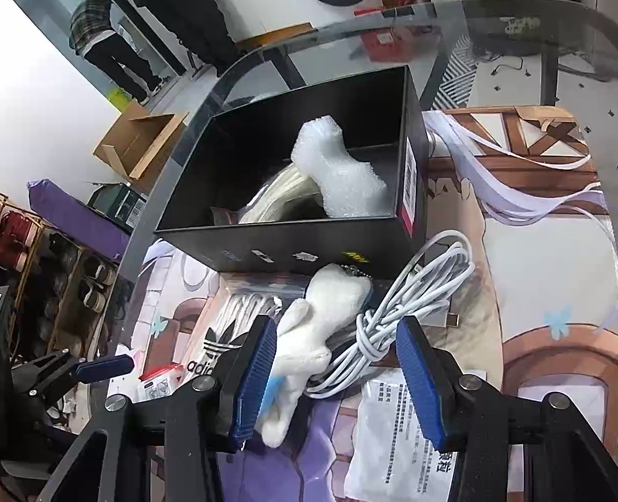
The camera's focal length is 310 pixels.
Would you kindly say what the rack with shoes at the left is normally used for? Storing shoes
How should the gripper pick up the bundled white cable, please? Grip the bundle gently around its tied middle so that the loops stay together and don't snag.
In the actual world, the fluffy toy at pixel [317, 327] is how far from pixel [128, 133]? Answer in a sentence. The fluffy toy at pixel [317, 327] and pixel [128, 133] sit about 145.6 cm from each other.
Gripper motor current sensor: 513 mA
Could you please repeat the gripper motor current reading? 513 mA
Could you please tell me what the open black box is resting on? The open black box is resting on a glass-topped table.
